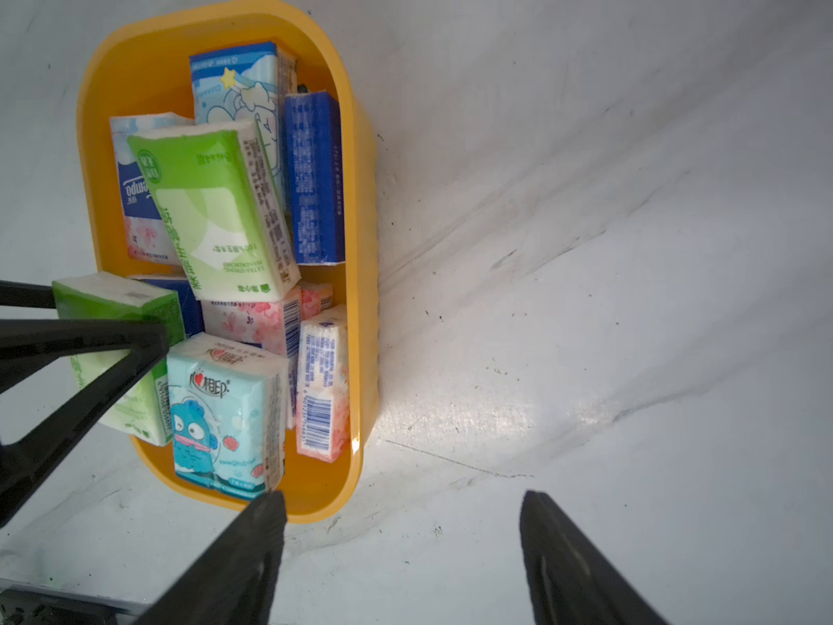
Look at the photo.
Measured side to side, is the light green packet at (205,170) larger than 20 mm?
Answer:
Yes.
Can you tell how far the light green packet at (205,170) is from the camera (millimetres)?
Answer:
143
